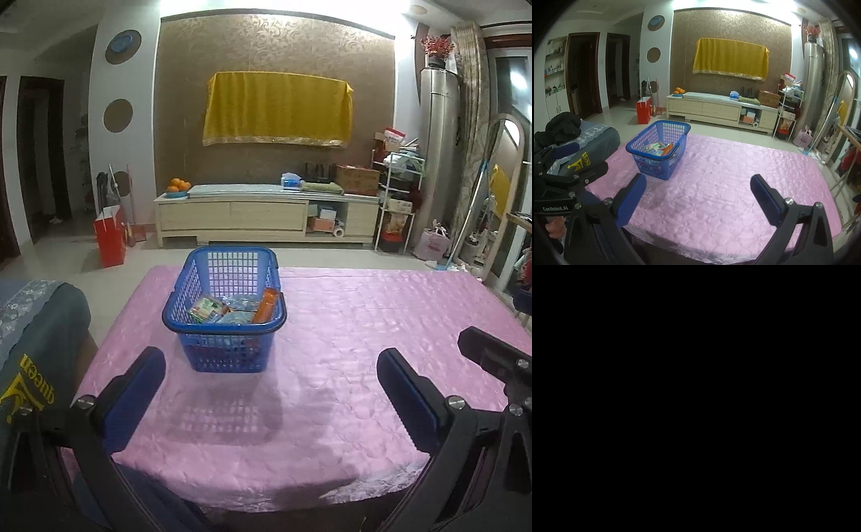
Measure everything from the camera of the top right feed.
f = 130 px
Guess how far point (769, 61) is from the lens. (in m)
It's about 1.435 meters away.
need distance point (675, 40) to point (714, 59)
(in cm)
Around 77.0 centimeters, point to point.
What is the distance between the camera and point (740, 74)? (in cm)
I'd say 159.5 centimeters.
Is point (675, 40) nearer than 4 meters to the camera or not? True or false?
True
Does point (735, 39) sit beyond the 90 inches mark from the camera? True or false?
False
